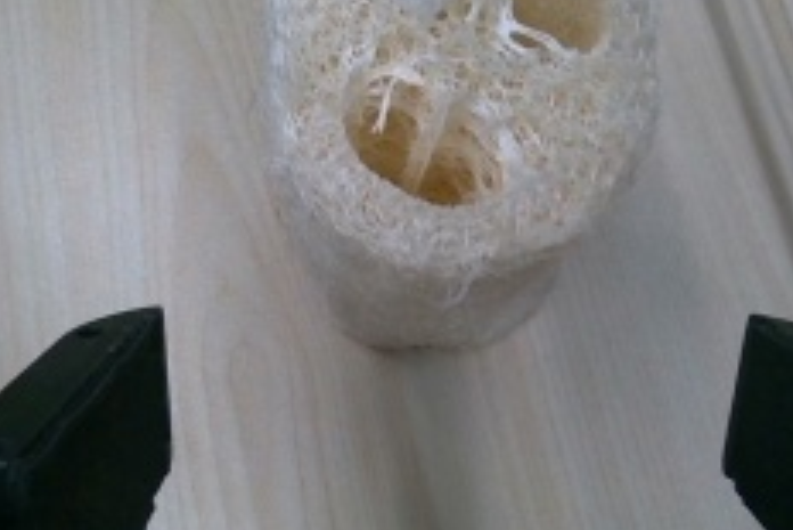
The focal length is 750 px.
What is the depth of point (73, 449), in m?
0.071
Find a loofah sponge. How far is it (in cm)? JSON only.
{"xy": [463, 87], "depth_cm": 10.6}
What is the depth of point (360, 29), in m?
0.104
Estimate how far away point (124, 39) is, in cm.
19.4
